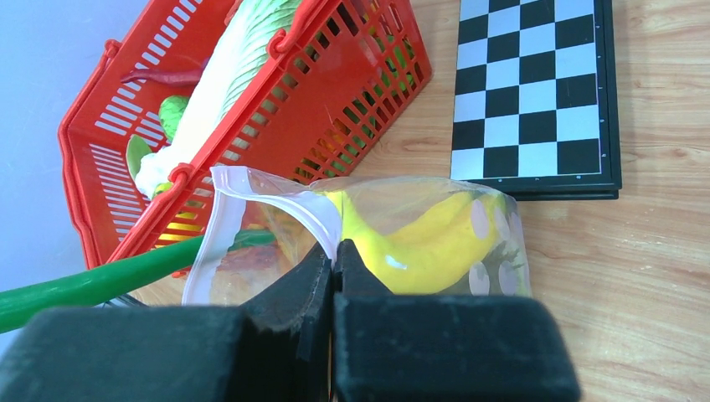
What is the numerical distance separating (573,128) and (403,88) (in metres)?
0.205

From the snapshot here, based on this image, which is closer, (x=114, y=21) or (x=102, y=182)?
(x=102, y=182)

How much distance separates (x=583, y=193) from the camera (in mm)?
357

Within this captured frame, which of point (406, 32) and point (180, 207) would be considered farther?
point (406, 32)

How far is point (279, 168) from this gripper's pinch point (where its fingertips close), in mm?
281

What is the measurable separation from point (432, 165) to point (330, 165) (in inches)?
5.21

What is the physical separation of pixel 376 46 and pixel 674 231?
33.3 cm

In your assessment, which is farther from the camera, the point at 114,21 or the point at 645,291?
the point at 114,21

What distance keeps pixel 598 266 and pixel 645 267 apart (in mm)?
36

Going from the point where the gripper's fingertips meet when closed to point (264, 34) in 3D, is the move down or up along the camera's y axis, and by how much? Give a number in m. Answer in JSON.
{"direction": "up", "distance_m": 0.164}

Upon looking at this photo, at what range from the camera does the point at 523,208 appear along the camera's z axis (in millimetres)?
391

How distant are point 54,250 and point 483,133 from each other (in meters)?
0.791

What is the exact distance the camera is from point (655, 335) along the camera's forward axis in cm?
30.9

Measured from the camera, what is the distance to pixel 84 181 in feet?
1.471

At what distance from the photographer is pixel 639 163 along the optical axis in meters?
0.348

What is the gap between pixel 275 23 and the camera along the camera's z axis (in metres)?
0.315

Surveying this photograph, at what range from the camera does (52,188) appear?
66.6 cm

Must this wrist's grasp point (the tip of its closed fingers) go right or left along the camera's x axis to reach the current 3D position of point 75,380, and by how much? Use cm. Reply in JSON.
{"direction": "left", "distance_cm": 1.8}

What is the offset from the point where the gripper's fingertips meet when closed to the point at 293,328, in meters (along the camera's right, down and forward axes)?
(-0.003, 0.002, -0.093)

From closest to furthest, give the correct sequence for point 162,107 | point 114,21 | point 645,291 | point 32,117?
point 645,291, point 162,107, point 32,117, point 114,21

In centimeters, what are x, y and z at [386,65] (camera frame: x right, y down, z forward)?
(4.1, -15.4, 41.6)

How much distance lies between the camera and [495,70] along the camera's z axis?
413 millimetres

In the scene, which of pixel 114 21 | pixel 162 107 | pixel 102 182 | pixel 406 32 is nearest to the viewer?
pixel 406 32

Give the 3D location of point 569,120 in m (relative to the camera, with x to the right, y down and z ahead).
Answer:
(0.219, -0.079, 0.357)

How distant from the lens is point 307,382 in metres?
0.070

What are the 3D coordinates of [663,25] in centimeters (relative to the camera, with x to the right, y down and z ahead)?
(32.5, -18.1, 37.1)

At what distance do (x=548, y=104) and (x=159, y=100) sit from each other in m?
0.538
